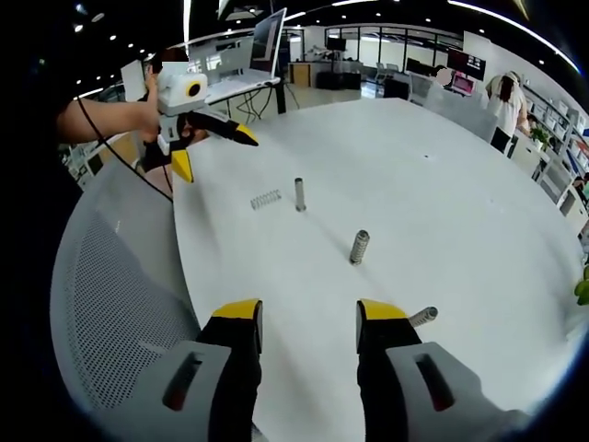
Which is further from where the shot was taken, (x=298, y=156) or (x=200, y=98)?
(x=298, y=156)

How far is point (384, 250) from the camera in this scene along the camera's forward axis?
0.255 m

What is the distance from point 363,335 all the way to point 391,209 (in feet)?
0.885

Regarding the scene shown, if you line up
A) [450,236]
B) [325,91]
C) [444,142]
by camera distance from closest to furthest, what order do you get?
[450,236] < [444,142] < [325,91]

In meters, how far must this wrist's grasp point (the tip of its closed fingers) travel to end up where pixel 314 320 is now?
0.090

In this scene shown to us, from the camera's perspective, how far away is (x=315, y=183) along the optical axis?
359 mm

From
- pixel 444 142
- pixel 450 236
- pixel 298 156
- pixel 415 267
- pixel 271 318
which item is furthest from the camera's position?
pixel 444 142

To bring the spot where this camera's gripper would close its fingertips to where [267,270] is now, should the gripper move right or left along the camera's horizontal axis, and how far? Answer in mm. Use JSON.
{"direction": "left", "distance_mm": 50}

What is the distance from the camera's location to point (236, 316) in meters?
0.084

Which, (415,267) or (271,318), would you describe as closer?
(271,318)

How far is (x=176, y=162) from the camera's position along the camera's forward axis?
195 millimetres

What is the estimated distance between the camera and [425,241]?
0.258m

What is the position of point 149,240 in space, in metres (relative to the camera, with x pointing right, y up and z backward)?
(-0.249, -0.037, -0.244)

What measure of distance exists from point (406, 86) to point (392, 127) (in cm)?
408.3

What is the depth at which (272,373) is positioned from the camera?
0.512ft

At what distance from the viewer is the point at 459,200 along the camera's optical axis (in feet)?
1.037

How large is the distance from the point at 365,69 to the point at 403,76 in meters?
1.196

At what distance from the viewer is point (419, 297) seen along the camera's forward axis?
7.93 inches

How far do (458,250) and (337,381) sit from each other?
263mm

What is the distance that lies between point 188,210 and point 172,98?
0.211 metres

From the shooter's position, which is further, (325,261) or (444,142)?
(444,142)

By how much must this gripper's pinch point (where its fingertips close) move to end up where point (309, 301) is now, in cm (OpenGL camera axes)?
(0.4, -3.6, -8.8)

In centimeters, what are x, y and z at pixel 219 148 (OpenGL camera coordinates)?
(-23.8, 19.8, -49.7)

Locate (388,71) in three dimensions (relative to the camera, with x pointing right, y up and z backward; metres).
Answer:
(2.196, 3.745, -3.580)

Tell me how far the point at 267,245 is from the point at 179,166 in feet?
0.527

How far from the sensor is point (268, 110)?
2633 millimetres

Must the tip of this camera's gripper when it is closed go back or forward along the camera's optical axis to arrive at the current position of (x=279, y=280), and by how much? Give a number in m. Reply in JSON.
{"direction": "forward", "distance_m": 0.108}
